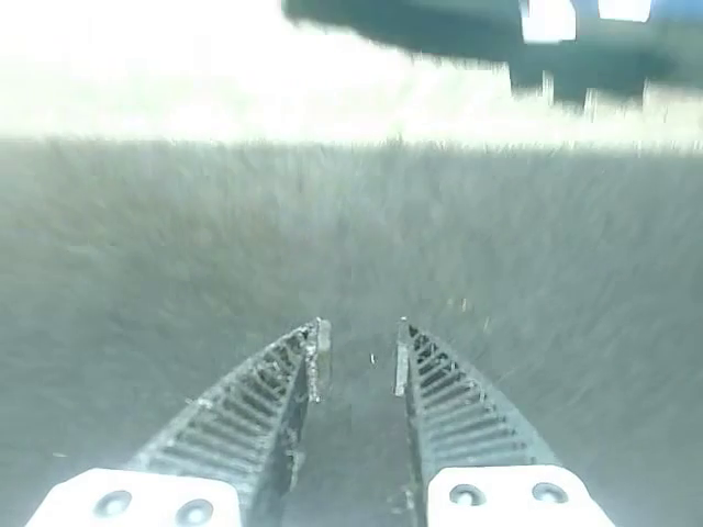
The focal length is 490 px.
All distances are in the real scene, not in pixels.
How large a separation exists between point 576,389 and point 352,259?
10.2 cm

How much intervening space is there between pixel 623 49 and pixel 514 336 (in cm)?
12.1

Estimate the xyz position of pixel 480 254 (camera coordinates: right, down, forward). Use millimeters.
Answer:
(45, -4, 191)

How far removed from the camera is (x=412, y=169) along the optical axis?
187mm

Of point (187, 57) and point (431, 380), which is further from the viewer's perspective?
point (187, 57)

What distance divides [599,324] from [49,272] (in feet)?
0.673

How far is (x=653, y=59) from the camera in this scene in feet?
0.645

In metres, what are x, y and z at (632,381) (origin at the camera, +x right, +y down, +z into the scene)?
(0.106, 0.047, 0.197)

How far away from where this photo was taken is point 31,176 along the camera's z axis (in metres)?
0.174

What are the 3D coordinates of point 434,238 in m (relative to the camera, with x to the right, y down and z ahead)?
(0.027, -0.010, 0.189)

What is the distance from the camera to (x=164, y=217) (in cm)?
17.9

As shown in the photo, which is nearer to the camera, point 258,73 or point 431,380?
point 431,380

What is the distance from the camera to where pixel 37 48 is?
0.570ft

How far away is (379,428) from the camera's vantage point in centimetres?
18.7

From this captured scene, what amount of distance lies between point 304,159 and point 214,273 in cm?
5.3

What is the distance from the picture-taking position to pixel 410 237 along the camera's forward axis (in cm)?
18.8

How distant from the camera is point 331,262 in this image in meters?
0.184

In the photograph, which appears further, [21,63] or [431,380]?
[21,63]

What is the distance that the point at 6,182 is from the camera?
6.82 inches

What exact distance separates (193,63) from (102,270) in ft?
0.266

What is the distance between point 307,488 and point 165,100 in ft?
0.494
